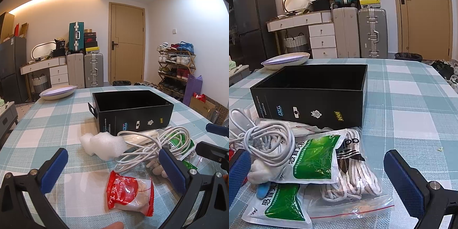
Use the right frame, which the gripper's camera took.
the spot at pixel (285, 90) depth value:
211 millimeters
the spot at pixel (257, 78) z-depth:
497 millimeters
the open black box seen at (312, 93) depth value:
204 millimeters
the spot at pixel (366, 114) depth (from camera):
283 millimeters
greater camera distance (the spot at pixel (331, 23), the spot at pixel (268, 55)):
the spot at pixel (268, 55)
camera range to the spot at pixel (264, 47):
2046 millimeters
camera range to the spot at pixel (293, 34):
2241 millimeters
est. distance the spot at pixel (293, 34) to the open black box seen at (312, 93):
2489 millimeters
